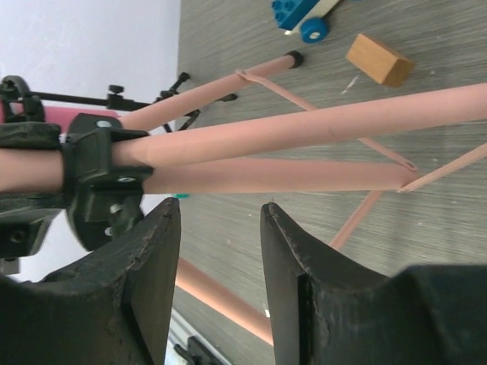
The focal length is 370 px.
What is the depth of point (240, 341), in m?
0.513
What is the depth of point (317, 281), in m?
0.071
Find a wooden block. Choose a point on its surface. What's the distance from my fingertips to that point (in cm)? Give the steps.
Where the fingertips would meet: pixel (219, 209), depth ≈ 14.9 cm
Wooden block: pixel (374, 56), depth ≈ 31.3 cm
Ahead = object depth - fingertip depth = 31.3 - 14.9 = 16.4 cm
Right of the fingertips ≈ 12.8 cm
Down from the fingertips ≈ -10.9 cm
Distance = sqrt(ahead^2 + right^2 + down^2) = sqrt(16.4^2 + 12.8^2 + (-10.9)^2) = 23.5 cm
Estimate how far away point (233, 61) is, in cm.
54.8
